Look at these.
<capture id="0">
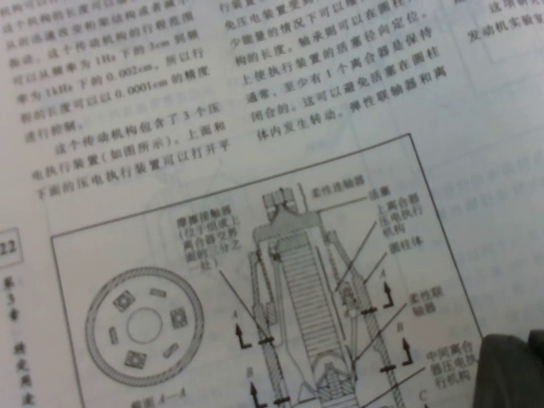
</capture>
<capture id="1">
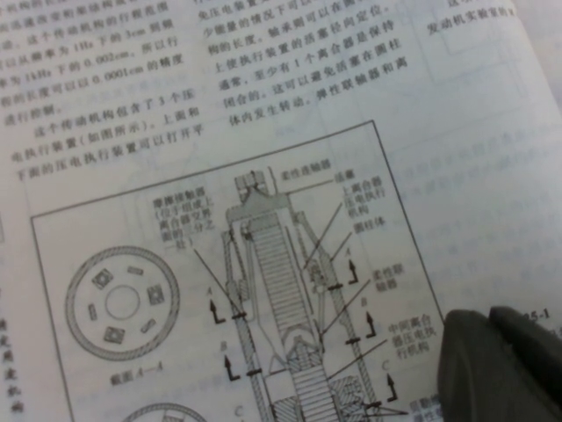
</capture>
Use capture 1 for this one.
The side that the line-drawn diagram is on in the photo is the left.
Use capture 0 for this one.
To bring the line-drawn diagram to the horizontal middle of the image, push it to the right.
